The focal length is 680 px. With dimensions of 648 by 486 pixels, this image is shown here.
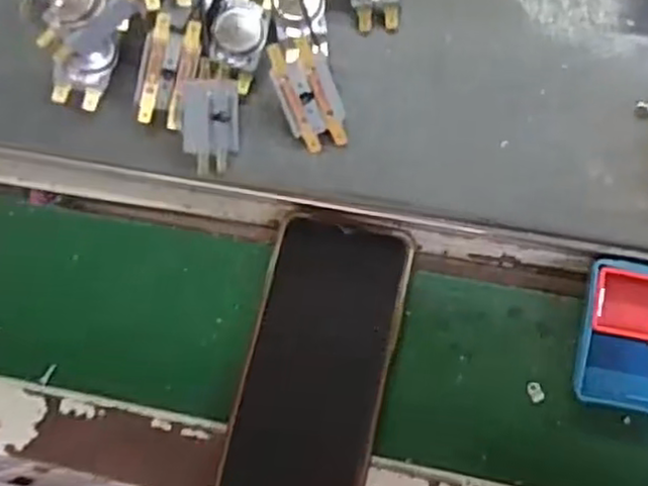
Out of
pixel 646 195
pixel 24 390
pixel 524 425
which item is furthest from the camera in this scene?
pixel 24 390

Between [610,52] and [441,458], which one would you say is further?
[441,458]

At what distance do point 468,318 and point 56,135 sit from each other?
259mm

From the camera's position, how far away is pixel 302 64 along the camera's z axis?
349 mm

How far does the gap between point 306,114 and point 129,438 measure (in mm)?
201

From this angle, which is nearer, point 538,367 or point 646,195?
point 646,195

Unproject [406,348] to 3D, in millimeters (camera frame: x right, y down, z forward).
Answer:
(47, 56, 380)

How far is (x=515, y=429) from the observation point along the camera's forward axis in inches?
14.14

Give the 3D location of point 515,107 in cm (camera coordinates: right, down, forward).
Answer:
(10.2, -7.3, 35.1)

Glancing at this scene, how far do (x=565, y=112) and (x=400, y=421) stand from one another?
0.187 metres

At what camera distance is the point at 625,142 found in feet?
1.079

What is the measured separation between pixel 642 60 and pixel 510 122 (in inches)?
3.04

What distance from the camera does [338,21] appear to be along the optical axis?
1.232 feet

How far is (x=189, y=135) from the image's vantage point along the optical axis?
362mm

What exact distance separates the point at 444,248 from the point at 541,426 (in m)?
0.107

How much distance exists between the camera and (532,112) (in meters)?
0.347

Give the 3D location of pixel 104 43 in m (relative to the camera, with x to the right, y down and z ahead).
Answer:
(-0.116, -0.109, 0.385)

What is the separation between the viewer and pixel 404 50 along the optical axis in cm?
36.9

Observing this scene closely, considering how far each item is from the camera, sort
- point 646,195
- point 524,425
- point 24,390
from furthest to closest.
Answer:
point 24,390, point 524,425, point 646,195

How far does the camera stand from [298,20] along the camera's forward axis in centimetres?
36.4

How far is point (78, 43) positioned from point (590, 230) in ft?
0.925

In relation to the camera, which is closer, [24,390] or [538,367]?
[538,367]

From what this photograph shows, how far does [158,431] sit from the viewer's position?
40.6cm
